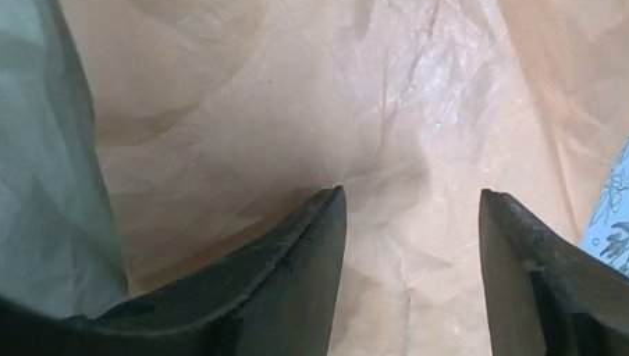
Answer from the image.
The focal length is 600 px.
- what depth is pixel (518, 39) at
I need it in mm. Format: JSON
- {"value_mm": 176}
- Find the difference in distance from the camera, pixel (0, 103) versus pixel (118, 310). I need it in mm. Format: JSON
- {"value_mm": 23}
- Quick one: depth of pixel (201, 180), in mm? Format: JSON
- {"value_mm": 128}
- Let me know how far beyond pixel (576, 337) pixel (352, 216) sits along the viewing direction. I need it in mm. Format: JSON
- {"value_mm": 97}
- Quick check: how far is pixel (201, 180) from pixel (558, 282), in mm? Format: JSON
- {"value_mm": 75}
